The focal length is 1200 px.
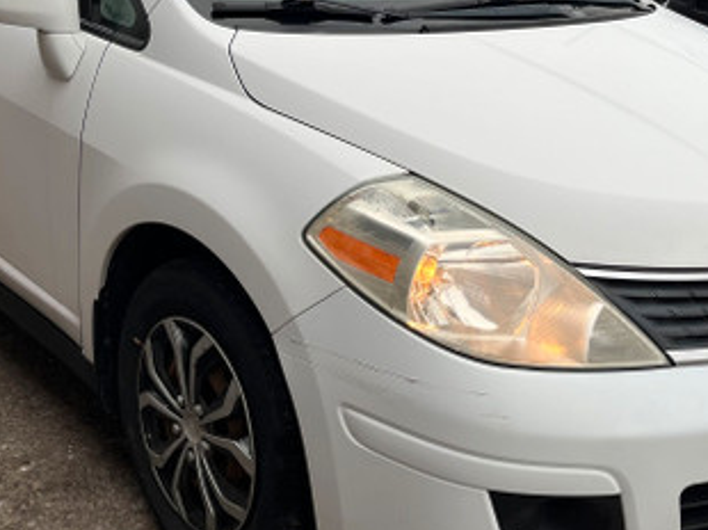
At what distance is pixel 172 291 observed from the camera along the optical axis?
2363 mm

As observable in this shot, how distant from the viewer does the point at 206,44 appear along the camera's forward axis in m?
2.41

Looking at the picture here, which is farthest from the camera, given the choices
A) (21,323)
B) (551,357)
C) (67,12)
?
(21,323)

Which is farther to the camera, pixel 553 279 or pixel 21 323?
pixel 21 323

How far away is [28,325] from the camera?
308 cm

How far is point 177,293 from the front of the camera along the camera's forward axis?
2349 mm

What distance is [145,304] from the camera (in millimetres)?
2474

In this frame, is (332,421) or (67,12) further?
(67,12)

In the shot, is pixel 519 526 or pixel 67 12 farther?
pixel 67 12

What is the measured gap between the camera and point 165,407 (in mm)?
2516

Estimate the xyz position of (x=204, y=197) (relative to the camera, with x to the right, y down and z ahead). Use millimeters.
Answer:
(-276, -125, 2233)

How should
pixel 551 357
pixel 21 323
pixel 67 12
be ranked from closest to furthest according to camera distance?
1. pixel 551 357
2. pixel 67 12
3. pixel 21 323

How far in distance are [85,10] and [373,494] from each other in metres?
1.34

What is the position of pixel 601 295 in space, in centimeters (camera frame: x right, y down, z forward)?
(41, 5, 198)

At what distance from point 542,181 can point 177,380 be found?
879 mm

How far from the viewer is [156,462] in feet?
8.52

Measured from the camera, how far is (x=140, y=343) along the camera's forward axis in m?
2.53

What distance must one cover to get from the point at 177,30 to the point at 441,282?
0.88 metres

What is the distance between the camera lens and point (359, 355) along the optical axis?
1971 millimetres

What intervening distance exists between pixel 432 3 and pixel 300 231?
36.6 inches

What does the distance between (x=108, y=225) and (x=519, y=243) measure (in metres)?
0.95

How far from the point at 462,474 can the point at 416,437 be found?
92mm

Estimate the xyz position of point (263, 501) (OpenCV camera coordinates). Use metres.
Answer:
(-0.16, 0.43, 2.23)
